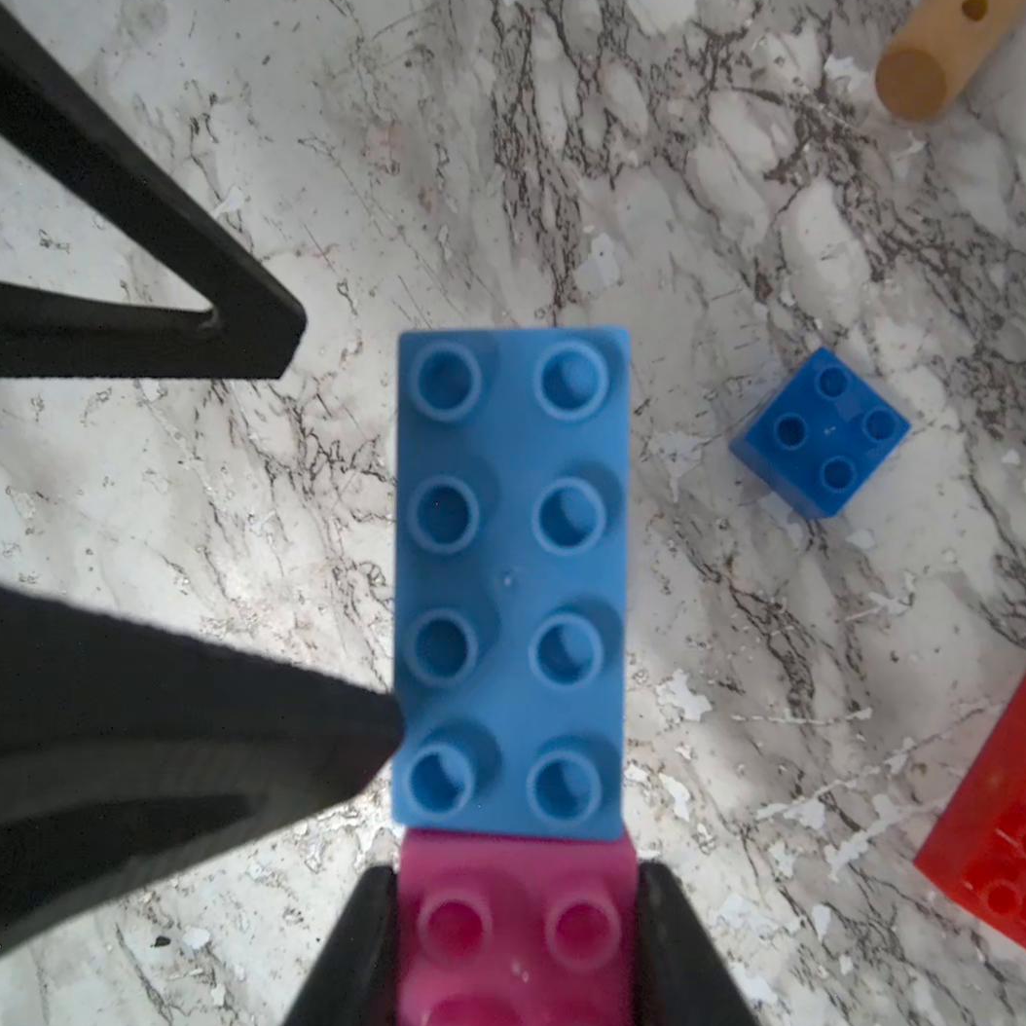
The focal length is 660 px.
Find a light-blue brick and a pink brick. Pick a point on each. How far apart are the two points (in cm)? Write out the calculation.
Light-blue brick: pixel (511, 574), depth ≈ 8.3 cm
Pink brick: pixel (516, 955), depth ≈ 7.9 cm
Offset across the image ≈ 4.3 cm
Depth offset = 8.3 − 7.9 = 0.4 cm
Distance = √(offset across the image² + depth offset²) = √(4.3² + 0.4²) = 4.3 cm
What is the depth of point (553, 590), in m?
0.08
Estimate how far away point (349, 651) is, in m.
0.21
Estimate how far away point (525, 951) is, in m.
0.08
